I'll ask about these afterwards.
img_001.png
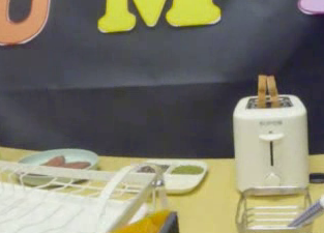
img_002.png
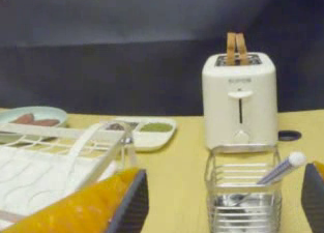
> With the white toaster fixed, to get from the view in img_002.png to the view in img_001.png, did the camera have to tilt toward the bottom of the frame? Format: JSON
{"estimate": "no"}
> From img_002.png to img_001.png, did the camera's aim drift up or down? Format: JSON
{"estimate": "up"}
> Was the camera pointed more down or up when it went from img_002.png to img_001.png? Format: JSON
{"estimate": "up"}
